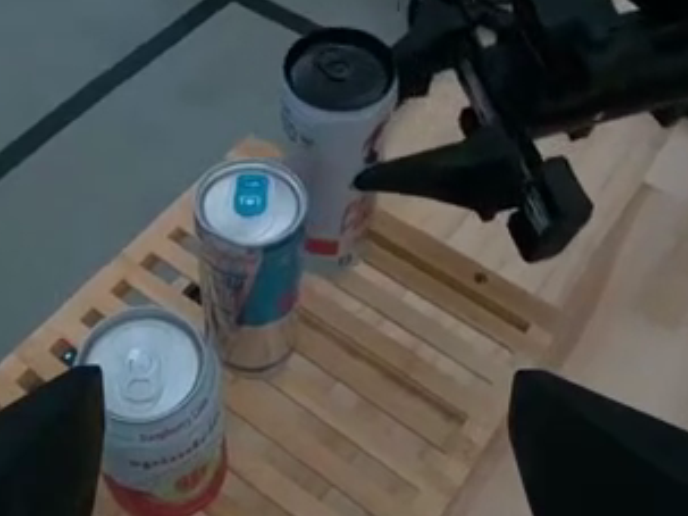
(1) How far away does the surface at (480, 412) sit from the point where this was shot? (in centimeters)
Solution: 43.0 cm
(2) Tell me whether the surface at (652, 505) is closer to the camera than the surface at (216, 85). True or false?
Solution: True
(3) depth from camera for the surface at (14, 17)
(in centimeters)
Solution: 208.1 cm
